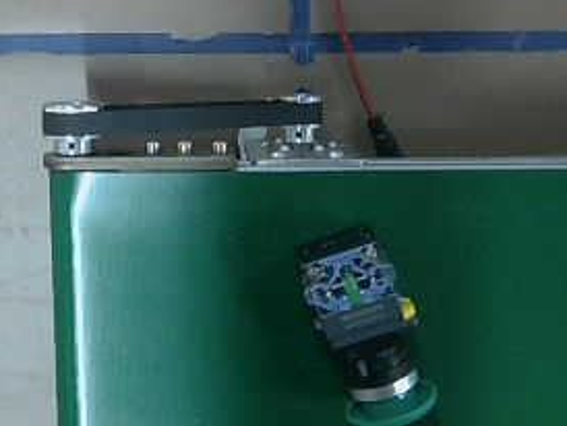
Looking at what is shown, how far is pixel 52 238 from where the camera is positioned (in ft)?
1.333

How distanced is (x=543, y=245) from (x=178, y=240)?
0.154 meters

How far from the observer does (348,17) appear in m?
0.464

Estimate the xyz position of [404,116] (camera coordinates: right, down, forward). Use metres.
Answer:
(0.058, -0.047, 0.477)

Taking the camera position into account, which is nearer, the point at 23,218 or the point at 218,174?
the point at 218,174

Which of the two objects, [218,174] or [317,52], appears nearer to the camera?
[218,174]

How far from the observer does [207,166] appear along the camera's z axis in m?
0.400

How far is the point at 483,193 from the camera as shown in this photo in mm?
415

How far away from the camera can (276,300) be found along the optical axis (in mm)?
417

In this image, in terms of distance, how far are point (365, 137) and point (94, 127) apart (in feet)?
0.470

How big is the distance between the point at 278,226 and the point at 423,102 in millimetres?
113

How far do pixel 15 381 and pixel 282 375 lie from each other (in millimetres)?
153

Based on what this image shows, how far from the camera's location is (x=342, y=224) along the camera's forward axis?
412 millimetres

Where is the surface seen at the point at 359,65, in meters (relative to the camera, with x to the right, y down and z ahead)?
(0.036, -0.072, 0.469)

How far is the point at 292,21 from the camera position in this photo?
0.462 metres

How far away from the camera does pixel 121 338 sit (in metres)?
0.414

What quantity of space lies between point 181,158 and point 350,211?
75mm

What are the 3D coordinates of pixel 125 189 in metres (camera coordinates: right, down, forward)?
(-0.067, -0.010, 0.400)

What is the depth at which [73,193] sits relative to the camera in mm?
399

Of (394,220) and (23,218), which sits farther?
(23,218)

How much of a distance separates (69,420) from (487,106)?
0.248 metres
